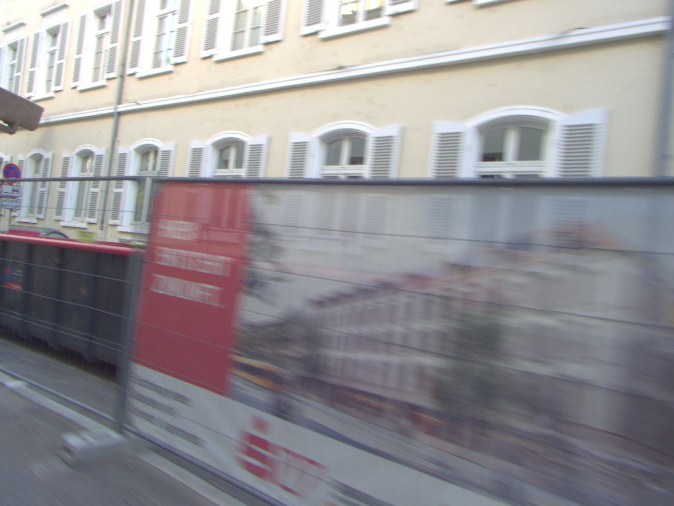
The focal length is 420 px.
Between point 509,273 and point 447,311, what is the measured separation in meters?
0.31

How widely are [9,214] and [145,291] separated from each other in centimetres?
1468

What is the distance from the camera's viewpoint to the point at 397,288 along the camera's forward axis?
2.06m

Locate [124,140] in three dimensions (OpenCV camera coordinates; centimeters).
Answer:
(-560, -285, 1089)

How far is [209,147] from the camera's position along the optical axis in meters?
9.30

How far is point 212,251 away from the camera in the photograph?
267 cm

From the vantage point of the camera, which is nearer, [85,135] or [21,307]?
[21,307]

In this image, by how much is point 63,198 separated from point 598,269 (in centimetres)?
1392

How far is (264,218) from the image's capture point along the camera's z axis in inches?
96.6

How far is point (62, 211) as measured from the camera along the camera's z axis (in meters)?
12.1

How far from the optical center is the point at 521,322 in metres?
1.75

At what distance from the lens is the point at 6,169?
1239 centimetres

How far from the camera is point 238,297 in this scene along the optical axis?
8.34ft

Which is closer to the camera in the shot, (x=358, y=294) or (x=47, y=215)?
(x=358, y=294)

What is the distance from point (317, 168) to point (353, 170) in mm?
780

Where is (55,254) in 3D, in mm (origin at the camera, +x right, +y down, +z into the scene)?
(-3382, 15, 4905)

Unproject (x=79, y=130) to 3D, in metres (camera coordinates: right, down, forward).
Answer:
(-7.57, -3.47, 12.09)

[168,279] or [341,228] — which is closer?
[341,228]

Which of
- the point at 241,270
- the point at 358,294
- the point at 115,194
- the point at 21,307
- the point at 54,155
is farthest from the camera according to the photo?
the point at 54,155

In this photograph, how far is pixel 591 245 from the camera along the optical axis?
1646 millimetres

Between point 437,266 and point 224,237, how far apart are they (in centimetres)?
138

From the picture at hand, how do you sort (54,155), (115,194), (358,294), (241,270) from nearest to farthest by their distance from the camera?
1. (358,294)
2. (241,270)
3. (115,194)
4. (54,155)

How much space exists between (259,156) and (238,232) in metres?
6.20
